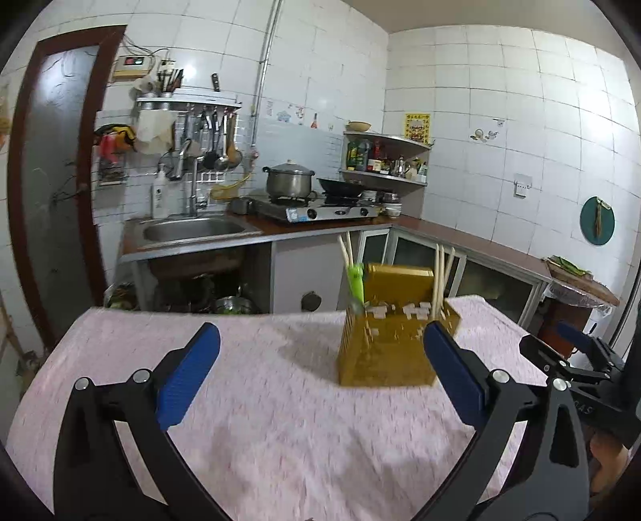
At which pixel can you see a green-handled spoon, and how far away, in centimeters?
(356, 284), 32.0 centimeters

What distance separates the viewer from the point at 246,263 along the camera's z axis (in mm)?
1209

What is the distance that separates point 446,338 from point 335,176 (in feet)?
6.51

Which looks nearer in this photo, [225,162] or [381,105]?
[225,162]

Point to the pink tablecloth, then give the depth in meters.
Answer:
(260, 380), 0.314 meters

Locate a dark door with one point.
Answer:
(52, 180)

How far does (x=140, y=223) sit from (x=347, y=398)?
1.18m

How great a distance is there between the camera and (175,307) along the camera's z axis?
1190 millimetres

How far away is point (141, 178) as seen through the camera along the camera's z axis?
1013 mm

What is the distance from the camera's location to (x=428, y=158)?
73.69 inches

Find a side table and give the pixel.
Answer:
(581, 284)

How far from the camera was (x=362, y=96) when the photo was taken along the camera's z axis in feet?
6.07

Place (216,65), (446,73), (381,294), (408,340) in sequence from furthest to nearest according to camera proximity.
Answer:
(446,73), (216,65), (381,294), (408,340)

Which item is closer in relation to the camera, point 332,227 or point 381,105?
point 332,227

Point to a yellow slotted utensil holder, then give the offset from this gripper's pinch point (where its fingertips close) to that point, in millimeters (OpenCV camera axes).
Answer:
[386,348], offset (88, 88, 172)

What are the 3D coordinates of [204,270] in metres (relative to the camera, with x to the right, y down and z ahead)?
(-0.475, 0.062, 0.937)

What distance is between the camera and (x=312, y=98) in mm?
1547

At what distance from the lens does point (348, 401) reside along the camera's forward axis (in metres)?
0.30

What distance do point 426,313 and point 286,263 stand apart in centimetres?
89.7

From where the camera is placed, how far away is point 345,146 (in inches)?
75.42

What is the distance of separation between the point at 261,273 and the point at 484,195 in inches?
66.58

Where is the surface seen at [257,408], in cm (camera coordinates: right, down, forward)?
(-8.1, 19.6, 26.5)

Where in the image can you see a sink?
(192, 230)
